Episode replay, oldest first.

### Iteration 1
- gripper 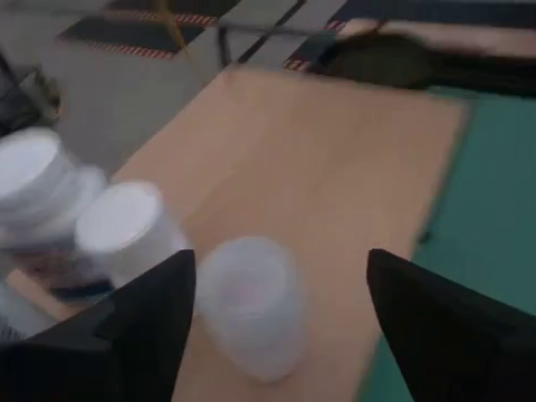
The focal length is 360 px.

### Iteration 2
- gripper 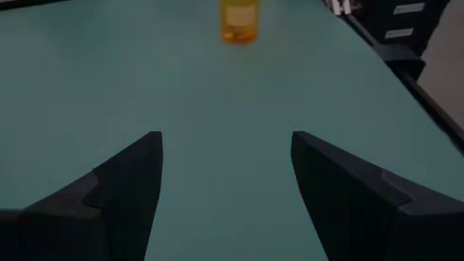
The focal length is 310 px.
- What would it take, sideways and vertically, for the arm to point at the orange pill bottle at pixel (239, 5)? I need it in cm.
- Right 2.6 centimetres, up 3.5 centimetres
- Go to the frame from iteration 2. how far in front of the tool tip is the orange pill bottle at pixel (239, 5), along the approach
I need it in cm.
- About 19.9 centimetres
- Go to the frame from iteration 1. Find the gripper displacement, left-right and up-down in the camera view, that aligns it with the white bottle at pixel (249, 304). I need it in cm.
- Left 1.0 centimetres, down 1.8 centimetres
